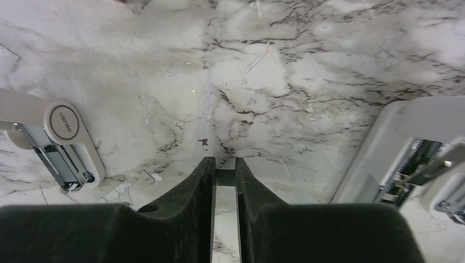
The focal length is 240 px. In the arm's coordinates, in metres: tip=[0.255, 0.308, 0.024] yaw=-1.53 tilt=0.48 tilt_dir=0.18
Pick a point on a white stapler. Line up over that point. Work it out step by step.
White stapler: at (43, 126)
Spot straight below the gripper: (227, 155)
Error right in the picture: about -0.097 m
Error up in the picture: about 0.030 m
Picture right, in the arm's axes = (cos(yaw), sin(yaw)) = (cos(-1.53), sin(-1.53)) = (0.041, -0.999)
Picture up, in the arm's axes = (-sin(yaw), cos(yaw)) = (0.999, 0.041)
Move = error right * picture right + error up * picture up = -0.097 * (0.041, -0.999) + 0.030 * (0.999, 0.041) = (0.026, 0.098) m
Target = tip + move = (0.255, 0.308) + (0.026, 0.098) = (0.281, 0.406) m
Length of the move = sqrt(0.026^2 + 0.098^2) = 0.101 m
Lined up already (within 0.02 m)? 0.101 >= 0.02, so no
